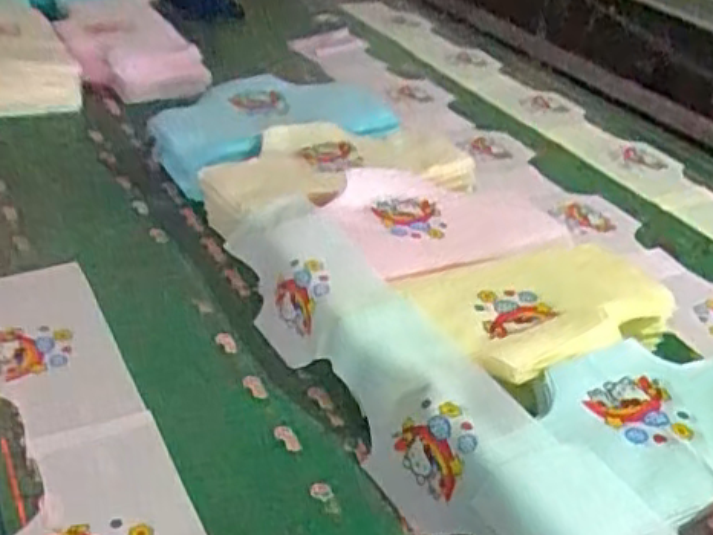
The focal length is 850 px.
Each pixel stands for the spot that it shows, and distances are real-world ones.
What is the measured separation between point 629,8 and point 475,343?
133.6 centimetres

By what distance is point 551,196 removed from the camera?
1126 mm

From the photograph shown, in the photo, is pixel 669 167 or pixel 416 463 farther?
pixel 669 167

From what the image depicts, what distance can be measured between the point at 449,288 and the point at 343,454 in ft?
0.671

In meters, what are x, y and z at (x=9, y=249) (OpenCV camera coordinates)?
(-0.405, -0.020, 0.992)

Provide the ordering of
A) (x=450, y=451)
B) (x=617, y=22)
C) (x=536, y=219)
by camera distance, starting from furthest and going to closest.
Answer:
1. (x=617, y=22)
2. (x=536, y=219)
3. (x=450, y=451)

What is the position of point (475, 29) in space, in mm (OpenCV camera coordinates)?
(237, -476, 1727)

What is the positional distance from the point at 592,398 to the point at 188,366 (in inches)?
14.87

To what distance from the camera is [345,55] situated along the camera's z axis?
146.5 cm

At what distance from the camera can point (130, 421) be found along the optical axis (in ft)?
2.397

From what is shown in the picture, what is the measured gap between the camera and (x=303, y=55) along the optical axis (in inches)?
54.96

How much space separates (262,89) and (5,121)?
365 millimetres

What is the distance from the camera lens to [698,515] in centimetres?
61.4

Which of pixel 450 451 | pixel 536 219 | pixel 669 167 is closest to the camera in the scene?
pixel 450 451

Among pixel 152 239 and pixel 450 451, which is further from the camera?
pixel 152 239

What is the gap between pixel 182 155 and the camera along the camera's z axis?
1080mm

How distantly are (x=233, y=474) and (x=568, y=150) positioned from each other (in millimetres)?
738

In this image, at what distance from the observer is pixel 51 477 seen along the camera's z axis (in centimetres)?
67.5

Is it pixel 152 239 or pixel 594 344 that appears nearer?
pixel 594 344

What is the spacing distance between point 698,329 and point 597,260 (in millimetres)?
172

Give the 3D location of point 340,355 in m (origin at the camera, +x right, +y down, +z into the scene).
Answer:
(-0.015, 0.082, 0.788)

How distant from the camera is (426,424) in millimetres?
704

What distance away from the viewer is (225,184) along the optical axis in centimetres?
96.7
